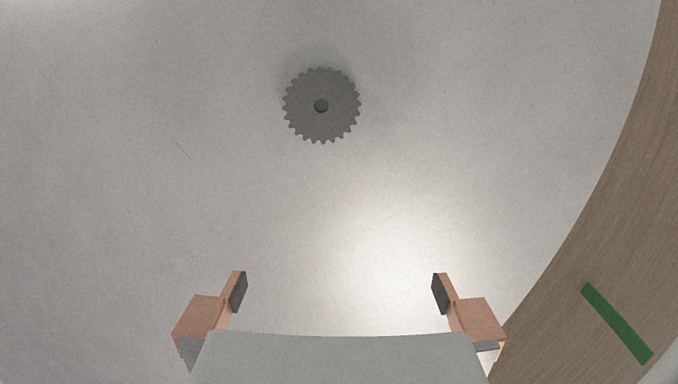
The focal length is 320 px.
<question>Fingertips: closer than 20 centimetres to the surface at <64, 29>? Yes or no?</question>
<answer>No.</answer>
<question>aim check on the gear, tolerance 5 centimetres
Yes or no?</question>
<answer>No.</answer>
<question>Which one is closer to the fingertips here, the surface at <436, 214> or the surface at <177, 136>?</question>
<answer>The surface at <436, 214>.</answer>
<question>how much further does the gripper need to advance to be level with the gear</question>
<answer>6.3 centimetres.</answer>
